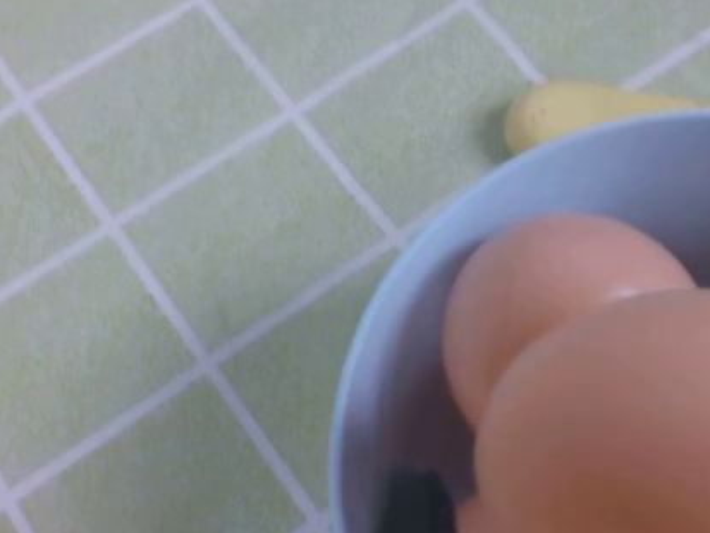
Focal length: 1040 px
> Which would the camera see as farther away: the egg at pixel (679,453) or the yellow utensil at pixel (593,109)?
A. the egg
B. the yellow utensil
B. the yellow utensil
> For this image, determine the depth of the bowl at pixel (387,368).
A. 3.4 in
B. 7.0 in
B. 7.0 in
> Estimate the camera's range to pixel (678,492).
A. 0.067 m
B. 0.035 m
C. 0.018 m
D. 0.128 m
D. 0.128 m
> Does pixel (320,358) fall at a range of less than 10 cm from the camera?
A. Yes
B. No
B. No
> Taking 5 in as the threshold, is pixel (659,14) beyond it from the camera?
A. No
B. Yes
B. Yes
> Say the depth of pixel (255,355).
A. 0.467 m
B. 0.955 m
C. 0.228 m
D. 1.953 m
C. 0.228 m
